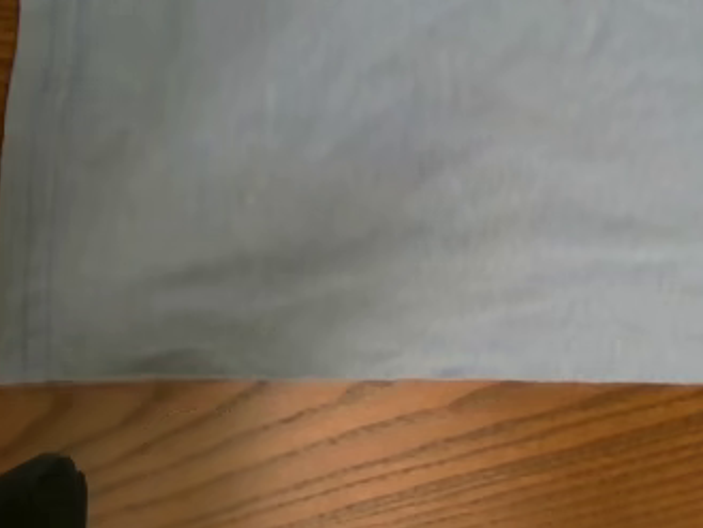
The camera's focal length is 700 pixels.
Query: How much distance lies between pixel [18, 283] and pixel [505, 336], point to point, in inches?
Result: 6.4 in
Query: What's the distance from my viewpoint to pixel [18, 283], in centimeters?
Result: 21.9 cm
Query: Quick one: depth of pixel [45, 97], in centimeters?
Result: 20.1 cm
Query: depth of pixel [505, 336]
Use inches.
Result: 10.0 in
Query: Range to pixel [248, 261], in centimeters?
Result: 22.8 cm
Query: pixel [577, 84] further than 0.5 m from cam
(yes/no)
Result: No
